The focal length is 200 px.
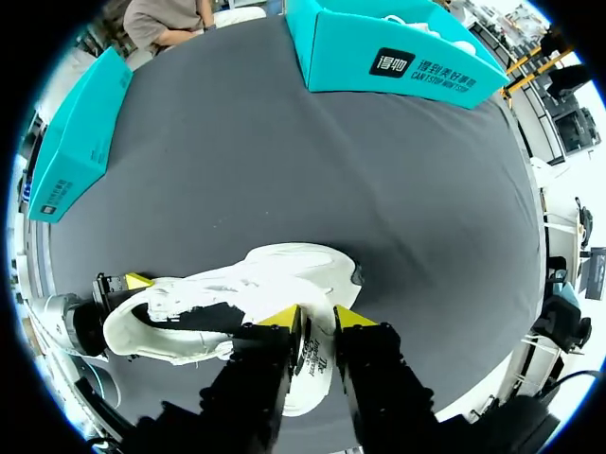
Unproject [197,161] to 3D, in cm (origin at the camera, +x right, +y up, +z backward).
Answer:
(-16.1, 9.5, -21.7)

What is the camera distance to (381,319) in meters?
0.23

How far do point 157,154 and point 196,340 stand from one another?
0.875 ft

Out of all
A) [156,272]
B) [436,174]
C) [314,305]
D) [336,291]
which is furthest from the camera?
[436,174]

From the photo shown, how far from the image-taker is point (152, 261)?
0.671 feet

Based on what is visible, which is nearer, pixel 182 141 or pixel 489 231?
pixel 182 141

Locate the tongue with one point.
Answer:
[314, 351]

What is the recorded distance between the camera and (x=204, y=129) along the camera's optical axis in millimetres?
219

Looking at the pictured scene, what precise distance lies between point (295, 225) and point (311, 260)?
0.07m

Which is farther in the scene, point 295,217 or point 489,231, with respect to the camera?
point 489,231

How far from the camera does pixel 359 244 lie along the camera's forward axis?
23.6cm

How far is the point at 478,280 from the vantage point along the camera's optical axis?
25.9 cm

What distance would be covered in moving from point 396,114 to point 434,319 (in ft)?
1.05

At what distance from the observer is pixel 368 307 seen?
0.23 m

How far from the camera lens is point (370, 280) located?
0.774 feet

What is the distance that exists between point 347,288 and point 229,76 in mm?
352

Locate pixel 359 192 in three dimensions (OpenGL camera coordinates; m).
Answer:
(0.051, 0.050, -0.239)

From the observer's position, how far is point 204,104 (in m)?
0.22
